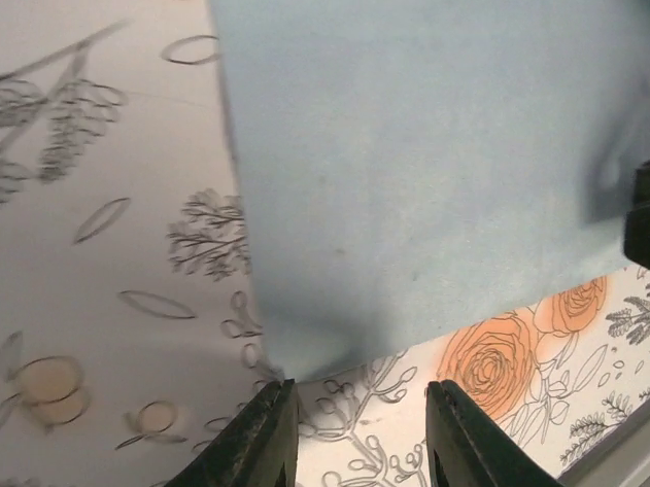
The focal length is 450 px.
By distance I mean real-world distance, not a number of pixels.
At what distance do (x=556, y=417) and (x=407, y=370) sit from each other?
0.070 meters

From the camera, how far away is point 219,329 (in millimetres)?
91

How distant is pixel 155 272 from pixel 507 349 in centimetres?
9.9

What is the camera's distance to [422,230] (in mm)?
107

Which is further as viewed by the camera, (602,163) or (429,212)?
(602,163)

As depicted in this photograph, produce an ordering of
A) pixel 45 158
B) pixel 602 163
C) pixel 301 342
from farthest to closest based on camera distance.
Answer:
1. pixel 602 163
2. pixel 301 342
3. pixel 45 158

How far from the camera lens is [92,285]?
0.264ft

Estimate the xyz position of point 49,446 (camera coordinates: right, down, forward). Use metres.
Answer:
(-0.049, 0.037, 0.083)

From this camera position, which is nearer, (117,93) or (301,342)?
(117,93)

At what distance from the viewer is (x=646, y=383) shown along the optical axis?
16.6 centimetres

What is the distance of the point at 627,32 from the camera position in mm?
123

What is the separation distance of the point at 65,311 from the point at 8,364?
0.012 metres

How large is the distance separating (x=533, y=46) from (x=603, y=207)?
0.057 m

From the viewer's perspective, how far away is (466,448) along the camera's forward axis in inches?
2.46

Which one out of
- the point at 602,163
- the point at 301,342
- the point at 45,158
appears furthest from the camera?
the point at 602,163

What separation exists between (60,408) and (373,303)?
6.5 cm

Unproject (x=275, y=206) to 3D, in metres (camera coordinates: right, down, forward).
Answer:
(-0.010, -0.007, 0.091)

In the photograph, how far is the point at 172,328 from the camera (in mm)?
88

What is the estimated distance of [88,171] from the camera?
7.7cm

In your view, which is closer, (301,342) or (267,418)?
(267,418)

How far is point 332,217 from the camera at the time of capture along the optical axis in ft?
0.317

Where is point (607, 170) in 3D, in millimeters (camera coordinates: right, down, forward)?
(87, -23, 131)

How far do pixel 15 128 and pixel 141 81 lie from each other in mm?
20
